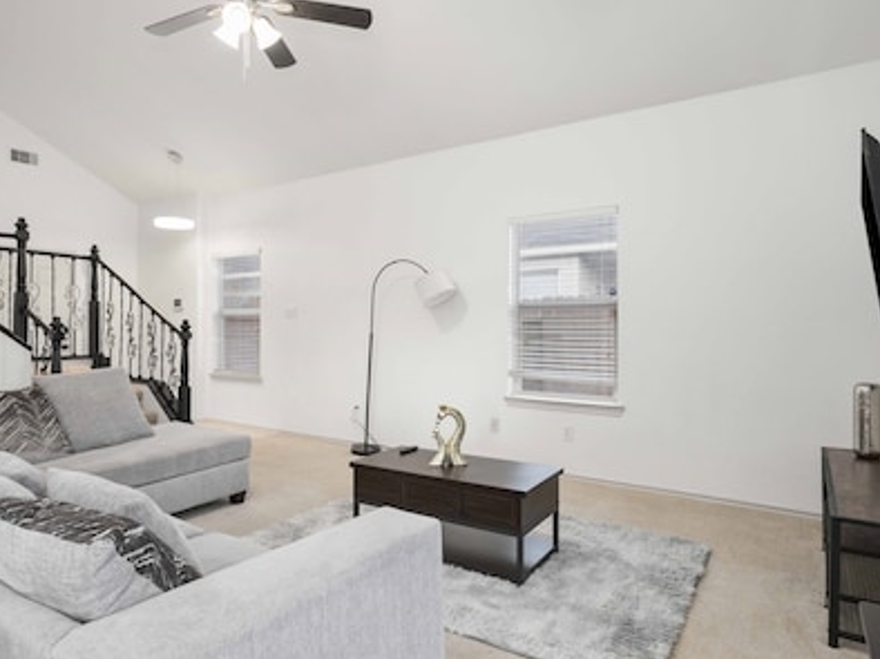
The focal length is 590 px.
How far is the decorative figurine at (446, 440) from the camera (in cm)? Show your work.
Opposite edges: (449, 405), (447, 469)
Physical span ≈ 35.1 cm
Apparent span = √((449 − 447)² + (469 − 405)²) = 64 px
Depth = focal length × physical span ÷ apparent span = 590 × 35.1 ÷ 64 = 323.6 cm
